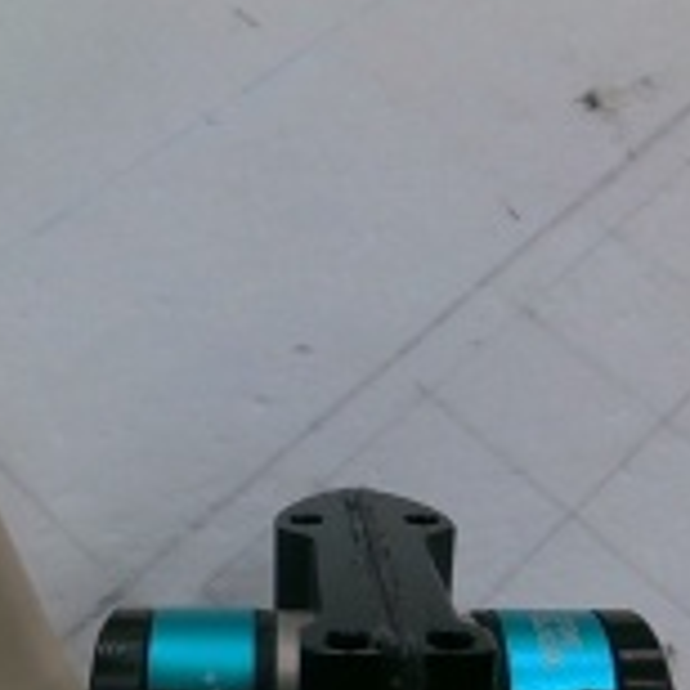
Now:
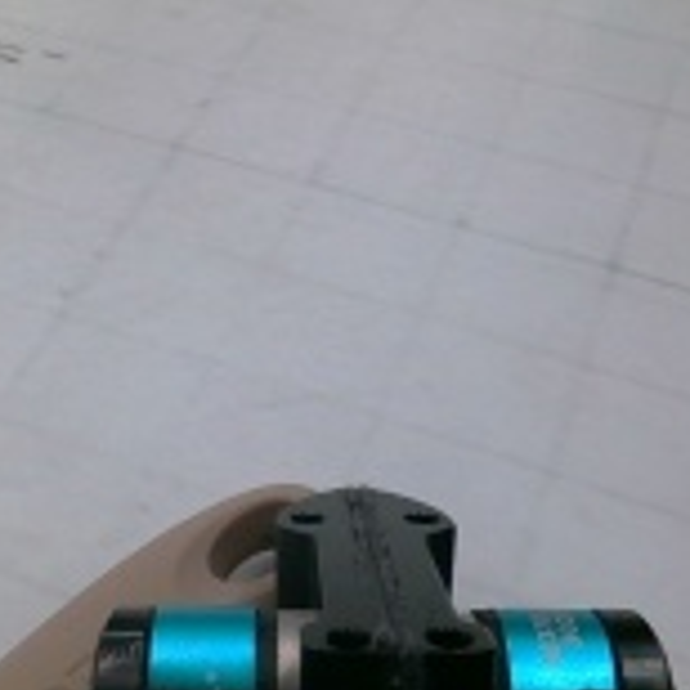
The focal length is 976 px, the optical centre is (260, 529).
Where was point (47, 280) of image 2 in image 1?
out of view
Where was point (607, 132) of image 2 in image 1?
out of view
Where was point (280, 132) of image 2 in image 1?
out of view
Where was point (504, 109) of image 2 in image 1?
out of view
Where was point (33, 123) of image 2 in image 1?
out of view
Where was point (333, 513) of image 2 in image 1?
on the gripper
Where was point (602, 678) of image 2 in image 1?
on the gripper
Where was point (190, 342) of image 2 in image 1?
out of view
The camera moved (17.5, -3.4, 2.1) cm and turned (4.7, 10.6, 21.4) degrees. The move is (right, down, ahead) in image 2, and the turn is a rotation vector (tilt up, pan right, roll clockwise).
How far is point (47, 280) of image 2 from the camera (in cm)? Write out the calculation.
In image 1: out of view, so can't triangulate
Estimated depth ≈ 14.4 cm
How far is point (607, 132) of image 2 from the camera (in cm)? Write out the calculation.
In image 1: out of view, so can't triangulate
Estimated depth ≈ 16.1 cm
